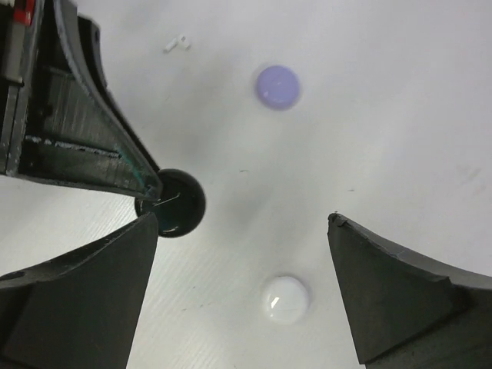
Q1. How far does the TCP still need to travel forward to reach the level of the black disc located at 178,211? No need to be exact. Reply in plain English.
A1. The approach depth from the fingertips to the black disc located at 178,211 is about 0.03m.

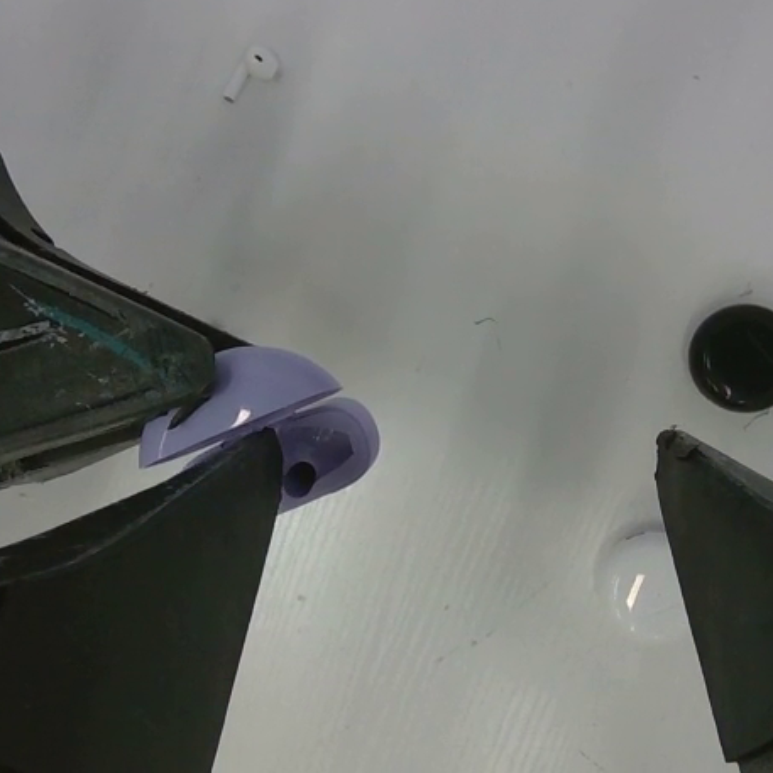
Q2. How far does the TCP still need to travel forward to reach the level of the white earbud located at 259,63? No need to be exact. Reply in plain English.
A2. The approach depth from the fingertips to the white earbud located at 259,63 is about 0.24m.

